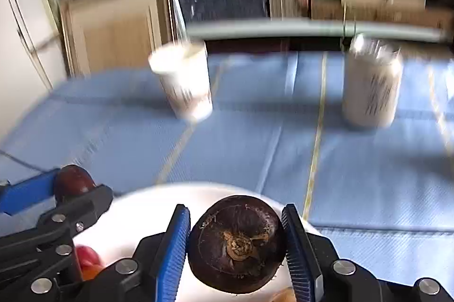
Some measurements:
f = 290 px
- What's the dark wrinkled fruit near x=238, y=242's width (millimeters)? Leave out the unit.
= 35
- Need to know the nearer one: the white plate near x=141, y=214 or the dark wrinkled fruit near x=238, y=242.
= dark wrinkled fruit
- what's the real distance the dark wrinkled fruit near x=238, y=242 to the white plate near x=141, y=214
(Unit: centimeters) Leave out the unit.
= 16.3
